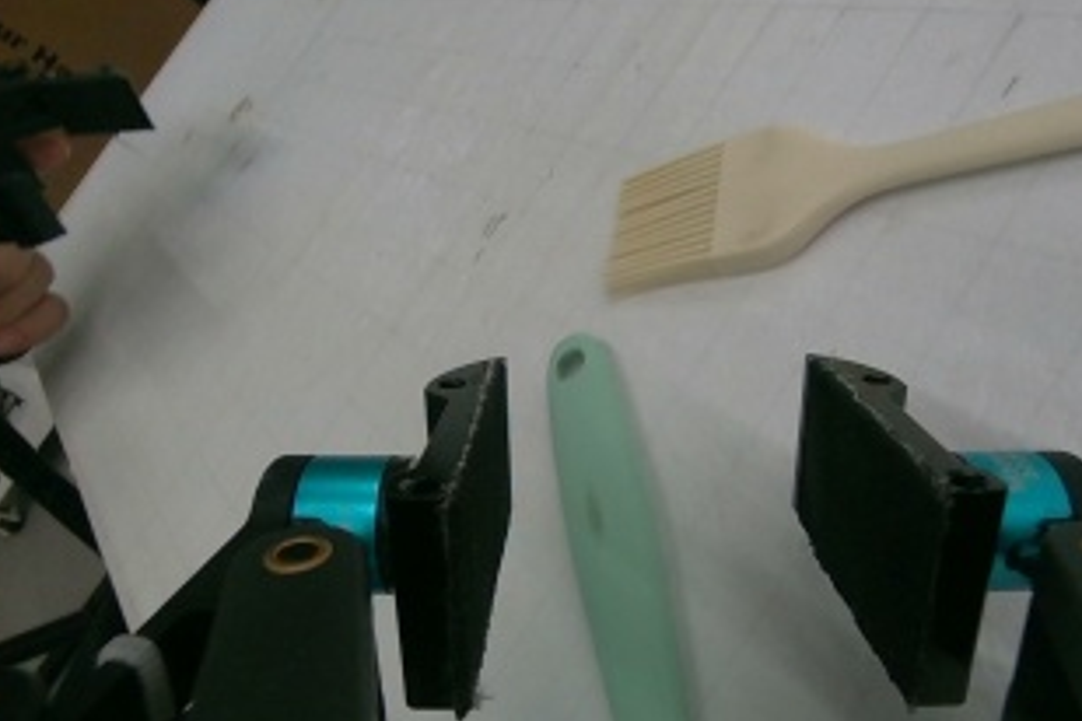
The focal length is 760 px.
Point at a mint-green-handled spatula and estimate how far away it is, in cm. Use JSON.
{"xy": [618, 551], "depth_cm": 14.2}
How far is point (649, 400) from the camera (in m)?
0.16
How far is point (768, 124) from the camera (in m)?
0.17
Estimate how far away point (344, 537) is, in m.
0.07
